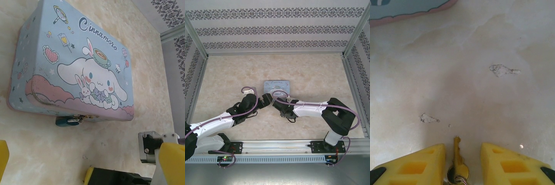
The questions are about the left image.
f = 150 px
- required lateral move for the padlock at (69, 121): left
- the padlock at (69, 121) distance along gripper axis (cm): 9.8
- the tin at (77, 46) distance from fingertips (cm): 12.4
